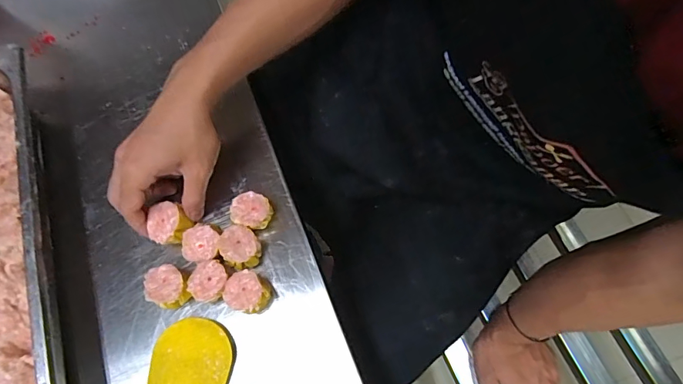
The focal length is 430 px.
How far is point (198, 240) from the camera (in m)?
0.408
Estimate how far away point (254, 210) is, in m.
0.416
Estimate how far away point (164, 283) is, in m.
0.397
